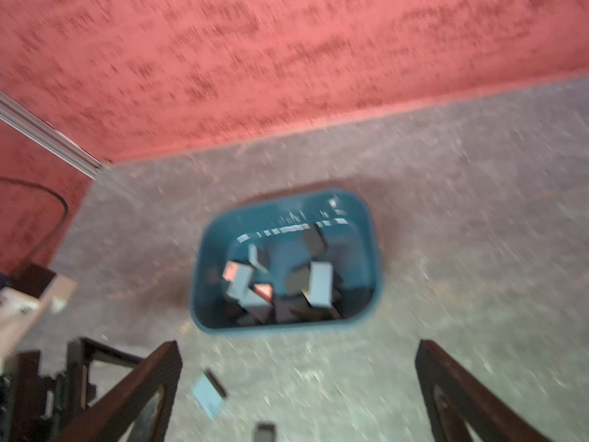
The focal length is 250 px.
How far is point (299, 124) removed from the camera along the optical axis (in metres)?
0.511

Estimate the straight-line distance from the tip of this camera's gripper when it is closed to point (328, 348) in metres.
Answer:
0.243

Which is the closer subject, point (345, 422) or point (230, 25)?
point (345, 422)

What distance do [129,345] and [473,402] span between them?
47.7cm

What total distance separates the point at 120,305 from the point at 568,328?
2.029 ft

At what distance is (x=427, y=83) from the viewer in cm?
42.0

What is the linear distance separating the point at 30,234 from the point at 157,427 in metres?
0.738

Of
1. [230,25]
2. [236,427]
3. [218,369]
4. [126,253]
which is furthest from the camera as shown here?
[126,253]

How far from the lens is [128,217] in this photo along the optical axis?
0.540 meters

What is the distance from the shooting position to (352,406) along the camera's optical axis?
0.922ft

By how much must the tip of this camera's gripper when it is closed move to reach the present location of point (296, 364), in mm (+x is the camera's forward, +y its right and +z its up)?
(221, 1, -120)

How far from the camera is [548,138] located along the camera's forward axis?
1.121 ft

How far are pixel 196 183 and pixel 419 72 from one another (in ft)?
1.498

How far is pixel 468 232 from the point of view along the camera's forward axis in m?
0.321

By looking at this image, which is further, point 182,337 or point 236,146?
point 236,146

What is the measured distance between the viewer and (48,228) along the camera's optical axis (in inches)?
23.66

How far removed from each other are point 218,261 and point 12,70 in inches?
20.97

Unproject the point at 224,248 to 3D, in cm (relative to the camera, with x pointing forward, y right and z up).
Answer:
(40.1, -11.3, -4.0)

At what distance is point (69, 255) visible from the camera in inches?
21.37

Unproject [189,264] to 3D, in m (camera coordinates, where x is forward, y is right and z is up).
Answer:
(0.435, -0.182, -0.070)

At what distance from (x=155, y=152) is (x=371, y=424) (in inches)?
26.37

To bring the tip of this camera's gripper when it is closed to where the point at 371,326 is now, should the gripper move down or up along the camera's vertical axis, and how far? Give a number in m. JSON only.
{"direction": "down", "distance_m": 0.073}

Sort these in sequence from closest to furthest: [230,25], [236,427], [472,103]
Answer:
[236,427] → [230,25] → [472,103]

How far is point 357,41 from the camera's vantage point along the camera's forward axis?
375 mm

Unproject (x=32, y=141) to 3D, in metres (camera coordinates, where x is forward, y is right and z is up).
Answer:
(0.580, -0.610, 0.173)

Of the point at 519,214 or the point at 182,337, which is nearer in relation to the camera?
the point at 519,214

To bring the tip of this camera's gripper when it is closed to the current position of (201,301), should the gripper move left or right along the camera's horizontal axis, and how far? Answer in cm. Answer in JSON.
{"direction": "left", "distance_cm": 12.7}
